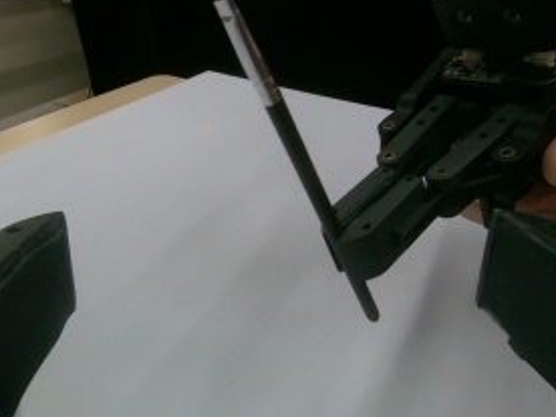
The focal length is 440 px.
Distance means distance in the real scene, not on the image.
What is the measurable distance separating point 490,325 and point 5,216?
0.346 metres

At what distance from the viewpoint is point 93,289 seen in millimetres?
265

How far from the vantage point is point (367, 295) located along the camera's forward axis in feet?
0.575

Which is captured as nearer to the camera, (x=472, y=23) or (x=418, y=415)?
(x=472, y=23)

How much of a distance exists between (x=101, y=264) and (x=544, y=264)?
10.37 inches

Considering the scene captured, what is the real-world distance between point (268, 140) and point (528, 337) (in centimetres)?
39.0

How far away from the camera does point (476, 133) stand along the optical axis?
177 millimetres

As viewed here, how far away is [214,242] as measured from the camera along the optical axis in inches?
12.37

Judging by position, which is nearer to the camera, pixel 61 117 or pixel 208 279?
pixel 208 279

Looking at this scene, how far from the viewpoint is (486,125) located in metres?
0.178

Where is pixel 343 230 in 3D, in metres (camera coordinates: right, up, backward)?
(0.023, -0.008, -0.160)

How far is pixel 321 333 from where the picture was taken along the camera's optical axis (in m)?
0.255

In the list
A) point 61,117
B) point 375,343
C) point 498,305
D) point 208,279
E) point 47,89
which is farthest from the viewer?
point 47,89

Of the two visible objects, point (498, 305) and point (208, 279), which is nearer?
point (498, 305)

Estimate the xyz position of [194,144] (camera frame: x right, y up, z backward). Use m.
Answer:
(-0.087, 0.067, -0.444)

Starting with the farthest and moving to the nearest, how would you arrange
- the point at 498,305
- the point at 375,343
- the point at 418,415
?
1. the point at 375,343
2. the point at 418,415
3. the point at 498,305

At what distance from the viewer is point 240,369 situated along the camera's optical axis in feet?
0.751

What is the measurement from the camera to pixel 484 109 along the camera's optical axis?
0.640 feet

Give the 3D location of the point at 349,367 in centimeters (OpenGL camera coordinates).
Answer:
(3.7, -8.4, -23.7)

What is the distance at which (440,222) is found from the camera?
0.356 meters

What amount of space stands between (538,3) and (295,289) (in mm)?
191

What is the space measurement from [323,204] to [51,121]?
489 millimetres

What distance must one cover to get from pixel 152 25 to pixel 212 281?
1.336 metres
